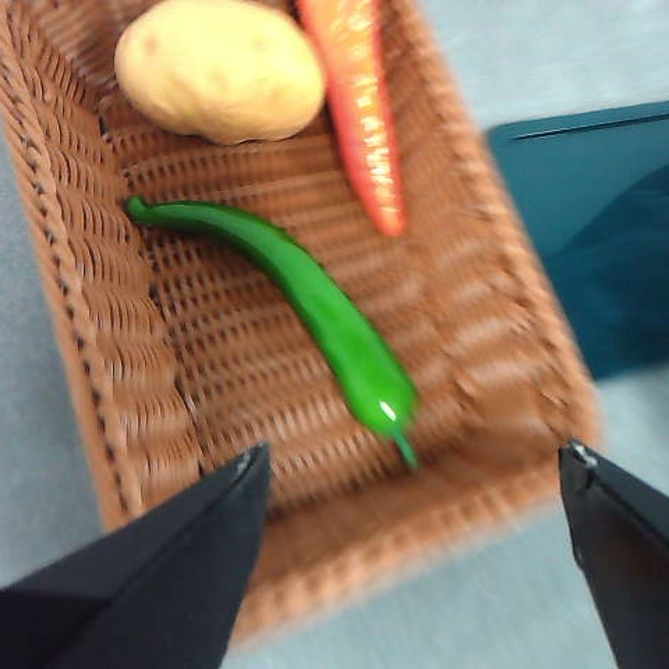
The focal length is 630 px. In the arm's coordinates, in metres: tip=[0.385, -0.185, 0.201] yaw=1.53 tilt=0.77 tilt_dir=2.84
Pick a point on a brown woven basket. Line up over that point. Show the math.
Brown woven basket: pixel (520, 404)
Going straight down, the gripper lands at: (337, 523)
Error right in the image ≈ 0.082 m
Error up in the image ≈ 0.053 m
Image right, in the arm's axes = (cos(yaw), sin(yaw)) = (cos(1.53), sin(1.53)) = (0.041, 0.999)
Image up, in the arm's axes = (-sin(yaw), cos(yaw)) = (-0.999, 0.041)
Move = error right × image right + error up × image up = 0.082 × (0.041, 0.999) + 0.053 × (-0.999, 0.041) = (-0.050, 0.084) m
New position = tip + move = (0.385, -0.185) + (-0.050, 0.084) = (0.335, -0.101) m
Distance to move = √((-0.050)² + 0.084²) = 0.098 m
Lined up to begin with (within 0.02 m)? 0.098 ≥ 0.02, so no
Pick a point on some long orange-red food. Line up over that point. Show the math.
Long orange-red food: pixel (360, 103)
Going straight down, the gripper lands at: (337, 523)
Error right in the image ≈ 0.001 m
Error up in the image ≈ 0.197 m
Image right, in the arm's axes = (cos(yaw), sin(yaw)) = (cos(1.53), sin(1.53)) = (0.041, 0.999)
Image up, in the arm's axes = (-sin(yaw), cos(yaw)) = (-0.999, 0.041)
Move = error right × image right + error up × image up = 0.001 × (0.041, 0.999) + 0.197 × (-0.999, 0.041) = (-0.197, 0.009) m
New position = tip + move = (0.385, -0.185) + (-0.197, 0.009) = (0.188, -0.176) m
Distance to move = √((-0.197)² + 0.009²) = 0.197 m
Lined up to begin with (within 0.02 m)? 0.197 ≥ 0.02, so no
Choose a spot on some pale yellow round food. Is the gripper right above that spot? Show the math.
Pale yellow round food: pixel (219, 67)
Going straight down, the gripper lands at: (337, 523)
Error right in the image ≈ -0.064 m
Error up in the image ≈ 0.191 m
Image right, in the arm's axes = (cos(yaw), sin(yaw)) = (cos(1.53), sin(1.53)) = (0.041, 0.999)
Image up, in the arm's axes = (-sin(yaw), cos(yaw)) = (-0.999, 0.041)
Move = error right × image right + error up × image up = -0.064 × (0.041, 0.999) + 0.191 × (-0.999, 0.041) = (-0.193, -0.056) m
New position = tip + move = (0.385, -0.185) + (-0.193, -0.056) = (0.192, -0.241) m
Distance to move = √((-0.193)² + (-0.056)²) = 0.201 m
Lined up (within 0.02 m)? 0.201 ≥ 0.02, so no
